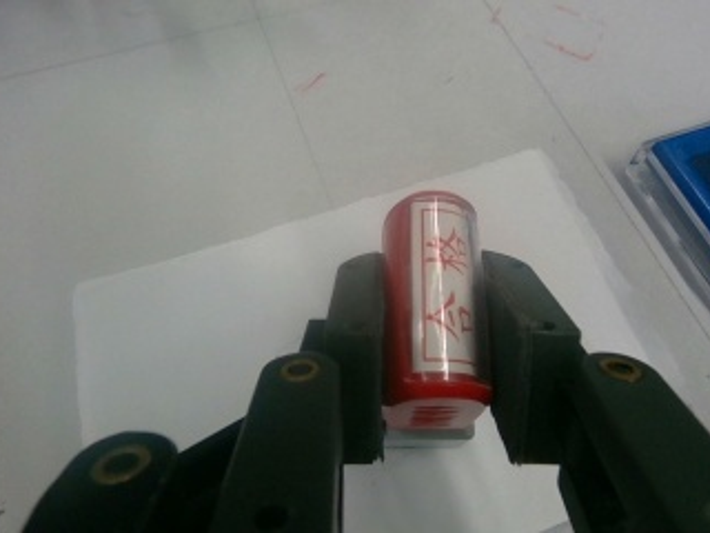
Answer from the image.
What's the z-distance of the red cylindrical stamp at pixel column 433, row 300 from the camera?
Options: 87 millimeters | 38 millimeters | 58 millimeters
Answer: 87 millimeters
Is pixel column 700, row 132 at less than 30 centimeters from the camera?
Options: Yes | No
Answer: Yes
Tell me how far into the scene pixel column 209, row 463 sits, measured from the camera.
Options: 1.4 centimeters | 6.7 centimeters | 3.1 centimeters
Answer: 6.7 centimeters
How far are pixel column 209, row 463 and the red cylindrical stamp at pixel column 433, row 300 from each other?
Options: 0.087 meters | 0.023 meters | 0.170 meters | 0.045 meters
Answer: 0.045 meters
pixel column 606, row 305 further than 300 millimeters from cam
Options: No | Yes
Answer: No
